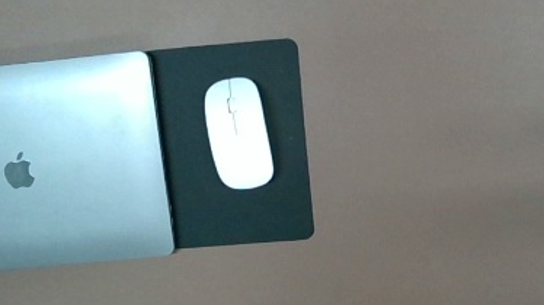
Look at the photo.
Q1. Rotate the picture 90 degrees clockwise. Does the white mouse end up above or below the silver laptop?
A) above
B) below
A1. B

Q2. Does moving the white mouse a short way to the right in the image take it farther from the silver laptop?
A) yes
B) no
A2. A

